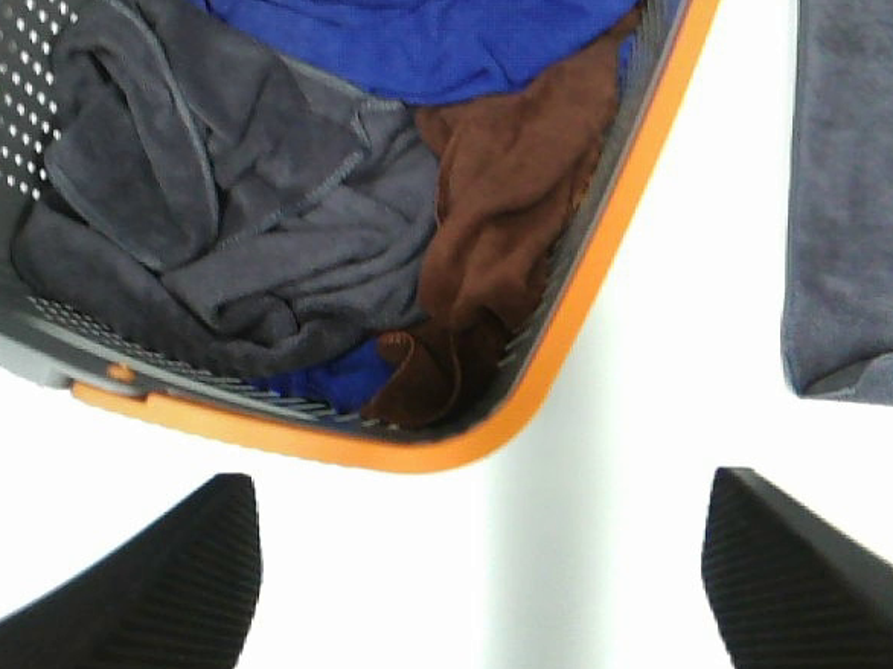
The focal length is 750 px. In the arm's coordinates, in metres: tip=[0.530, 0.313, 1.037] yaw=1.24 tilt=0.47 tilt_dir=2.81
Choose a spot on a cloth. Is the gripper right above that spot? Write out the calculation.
Cloth: at (241, 218)
Where the gripper would land: (470, 466)
Error right in the picture ≈ -0.115 m
Error up in the picture ≈ 0.110 m
Picture right, in the arm's axes = (cos(yaw), sin(yaw)) = (cos(1.24), sin(1.24)) = (0.325, 0.946)
Picture up, in the arm's axes = (-sin(yaw), cos(yaw)) = (-0.946, 0.325)
Move = error right * picture right + error up * picture up = -0.115 * (0.325, 0.946) + 0.110 * (-0.946, 0.325) = (-0.141, -0.073) m
Target = tip + move = (0.530, 0.313) + (-0.141, -0.073) = (0.389, 0.240) m
Distance to move = sqrt((-0.141)^2 + (-0.073)^2) = 0.159 m
Lined up (within 0.02 m)? 0.159 >= 0.02, so no
